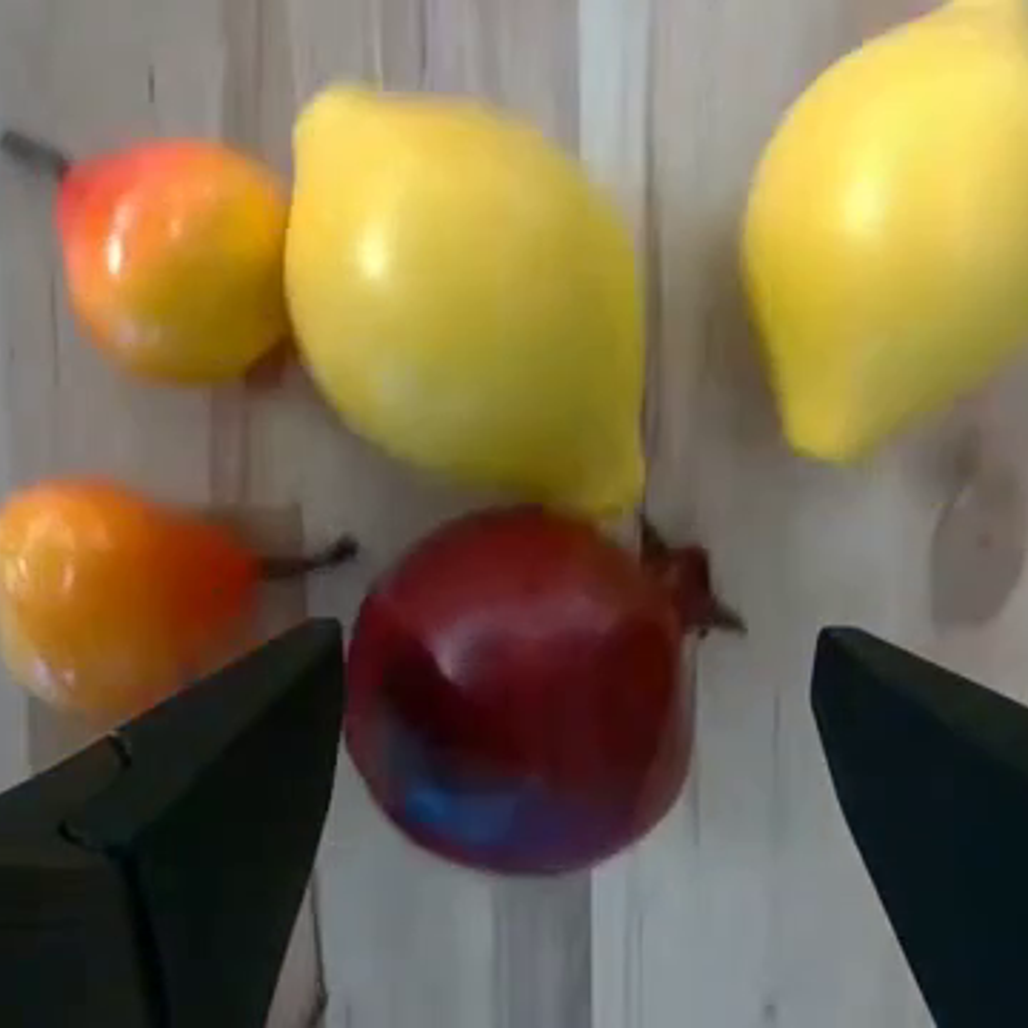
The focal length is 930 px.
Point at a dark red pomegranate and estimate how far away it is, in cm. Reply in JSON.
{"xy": [518, 712], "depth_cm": 10.5}
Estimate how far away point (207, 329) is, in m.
0.119
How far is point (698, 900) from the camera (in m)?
0.153
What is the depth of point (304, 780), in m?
0.089
